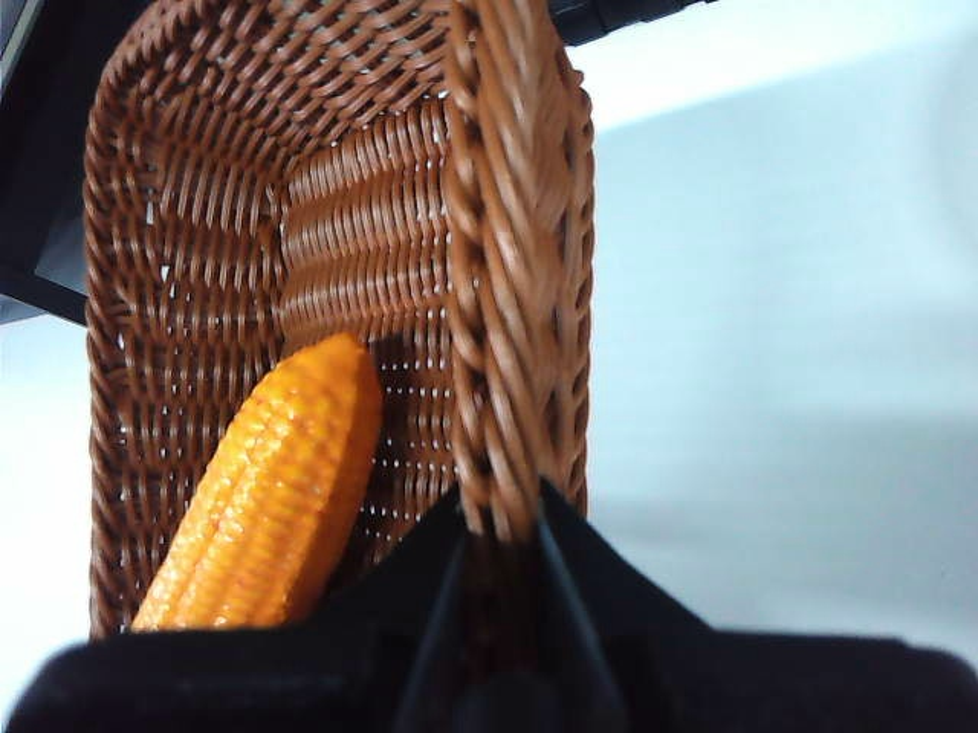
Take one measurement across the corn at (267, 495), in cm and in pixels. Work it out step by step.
Real span ~ 4.4 cm
Edge pixels: (208, 467), (349, 534)
Apparent span = sqrt((349 - 208)**2 + (534 - 467)**2) = 156 px
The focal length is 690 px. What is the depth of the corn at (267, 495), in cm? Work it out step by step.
Distance = focal length * real span / apparent span = 690 * 4.4 / 156 = 19.5 cm
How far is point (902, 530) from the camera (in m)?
0.246
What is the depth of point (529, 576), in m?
0.110
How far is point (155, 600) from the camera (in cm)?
18.9
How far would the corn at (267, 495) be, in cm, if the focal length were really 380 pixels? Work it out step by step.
Distance = focal length * real span / apparent span = 380 * 4.4 / 156 = 10.7 cm
